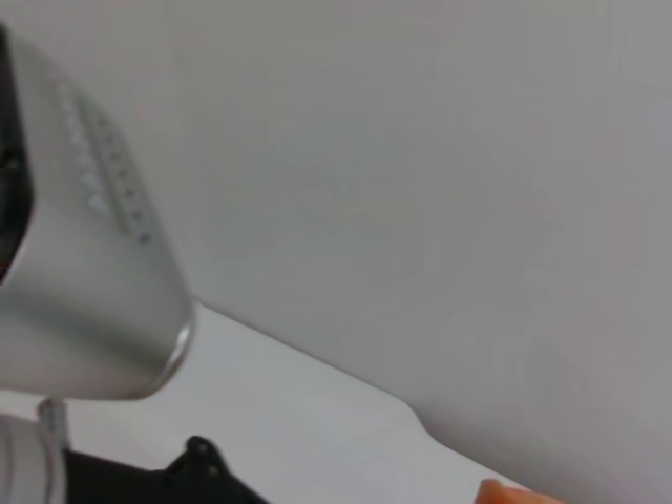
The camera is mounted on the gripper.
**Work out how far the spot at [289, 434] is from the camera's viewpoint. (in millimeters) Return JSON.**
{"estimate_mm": 523}

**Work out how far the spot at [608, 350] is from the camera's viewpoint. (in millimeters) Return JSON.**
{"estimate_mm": 407}

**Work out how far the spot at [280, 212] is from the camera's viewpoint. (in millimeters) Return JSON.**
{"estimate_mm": 539}

